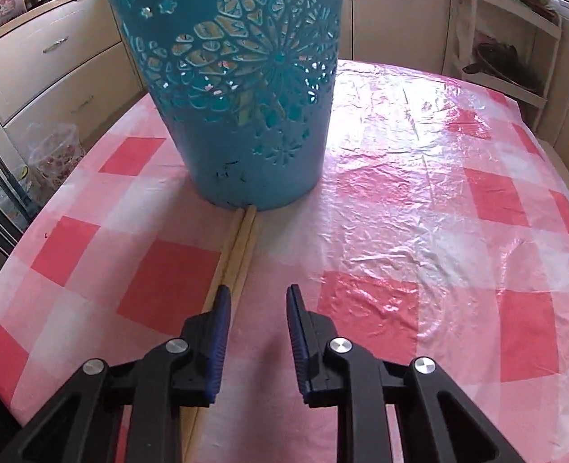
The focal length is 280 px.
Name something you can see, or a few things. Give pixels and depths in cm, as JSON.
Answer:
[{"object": "tabletop", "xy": [416, 159], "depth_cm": 20.5}, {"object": "pink checked plastic cloth", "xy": [484, 321], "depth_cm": 12.0}, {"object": "blue basket", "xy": [246, 74], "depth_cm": 10.2}]

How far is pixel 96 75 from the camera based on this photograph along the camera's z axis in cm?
92.7

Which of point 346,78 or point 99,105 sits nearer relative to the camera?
point 346,78

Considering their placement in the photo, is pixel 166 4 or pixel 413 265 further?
pixel 413 265

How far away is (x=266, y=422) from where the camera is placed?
0.102 m

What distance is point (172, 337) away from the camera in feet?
0.421

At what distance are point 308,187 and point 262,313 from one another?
0.090 m

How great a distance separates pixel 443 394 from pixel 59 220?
0.276 m

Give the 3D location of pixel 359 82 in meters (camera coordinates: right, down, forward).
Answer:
(0.095, -0.181, 0.295)

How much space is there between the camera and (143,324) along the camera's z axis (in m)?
0.132

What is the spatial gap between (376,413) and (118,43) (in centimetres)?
160.6

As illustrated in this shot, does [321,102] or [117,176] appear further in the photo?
[117,176]

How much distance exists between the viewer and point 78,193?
20.2cm

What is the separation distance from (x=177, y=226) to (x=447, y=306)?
6.87 inches

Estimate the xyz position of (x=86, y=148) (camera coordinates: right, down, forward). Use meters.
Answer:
(-0.927, -0.393, 1.015)

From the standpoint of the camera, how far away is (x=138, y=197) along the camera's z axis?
7.66 inches

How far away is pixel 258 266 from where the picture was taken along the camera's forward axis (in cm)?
15.5

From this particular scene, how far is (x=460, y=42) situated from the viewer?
25.15 inches
